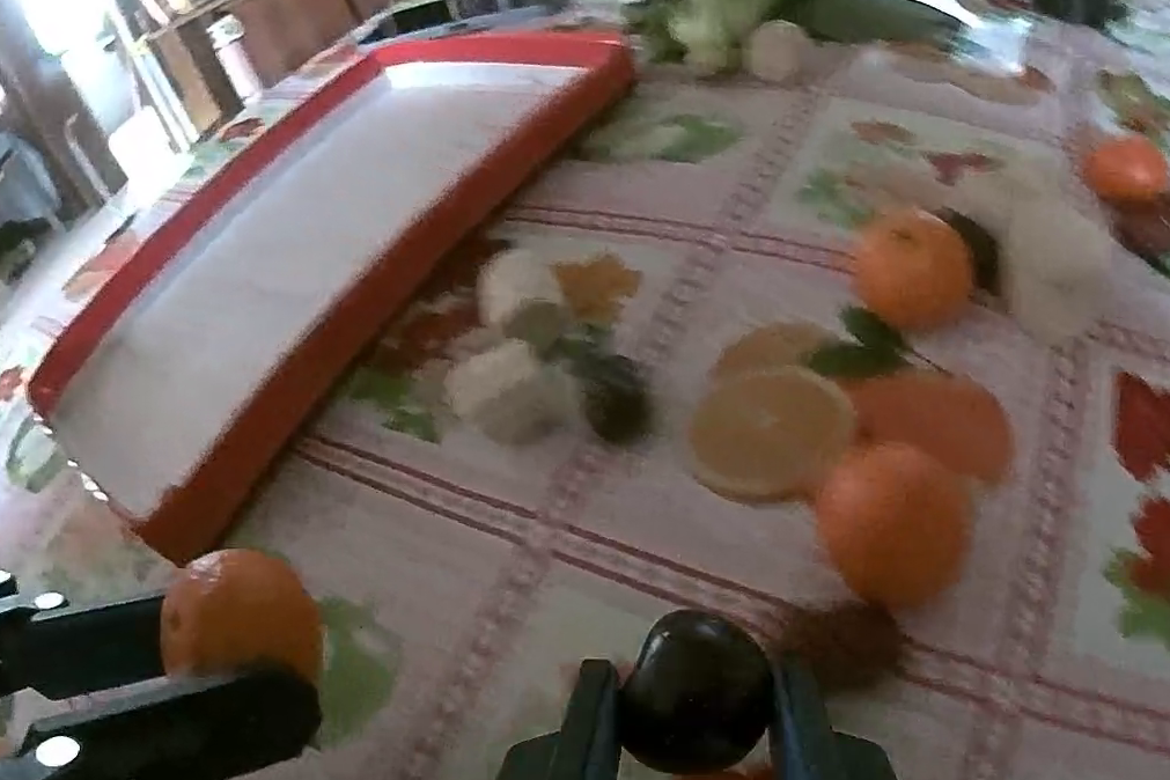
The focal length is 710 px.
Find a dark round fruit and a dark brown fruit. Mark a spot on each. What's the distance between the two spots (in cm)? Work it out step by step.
Dark round fruit: pixel (698, 693), depth ≈ 11.0 cm
Dark brown fruit: pixel (848, 635), depth ≈ 14.8 cm
Offset in the image plane ≈ 3.3 cm
Depth offset = 14.8 − 11.0 = 3.8 cm
Straight-line distance = √(offset in the image plane² + depth offset²) = √(3.3² + 3.8²) = 5.0 cm
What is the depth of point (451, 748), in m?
0.16
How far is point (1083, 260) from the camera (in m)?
0.18
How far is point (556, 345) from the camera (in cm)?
22.3
